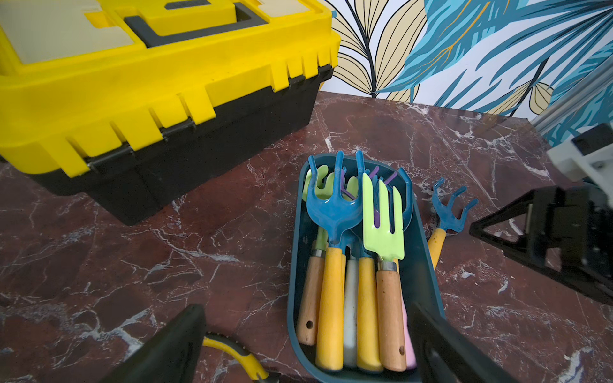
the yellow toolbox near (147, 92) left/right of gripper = Left
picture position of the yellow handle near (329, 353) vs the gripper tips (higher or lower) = Lower
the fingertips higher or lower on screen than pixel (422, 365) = Higher
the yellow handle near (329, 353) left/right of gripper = Right
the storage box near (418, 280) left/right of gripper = Right
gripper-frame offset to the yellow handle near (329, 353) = Right: 2.1 centimeters; down: 12.5 centimeters; forward: 5.0 centimeters
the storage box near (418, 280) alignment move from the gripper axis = Right: 13.7 centimeters; down: 12.1 centimeters
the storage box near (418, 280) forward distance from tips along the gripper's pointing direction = 12.6 centimeters
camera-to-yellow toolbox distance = 17.6 centimeters
